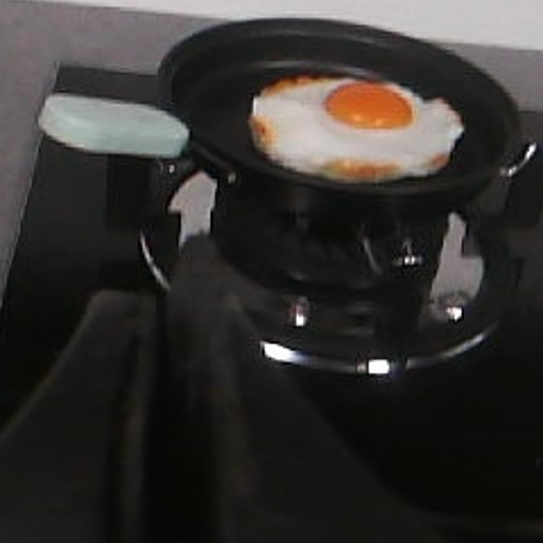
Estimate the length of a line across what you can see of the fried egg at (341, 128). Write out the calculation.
True size ≈ 10.0 cm
Opposite edges: (252, 128), (462, 128)
Size in pixels = 462 - 252 = 210 px
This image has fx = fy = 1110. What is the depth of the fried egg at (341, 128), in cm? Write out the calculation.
Depth = focal length · true size / size in pixels = 1110 · 10.0 / 210 = 52.9 cm
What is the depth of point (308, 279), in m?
0.485
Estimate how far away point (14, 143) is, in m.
0.607
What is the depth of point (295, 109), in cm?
51.0
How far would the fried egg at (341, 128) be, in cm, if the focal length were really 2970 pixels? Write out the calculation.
Depth = focal length · true size / size in pixels = 2970 · 10.0 / 210 = 141.4 cm
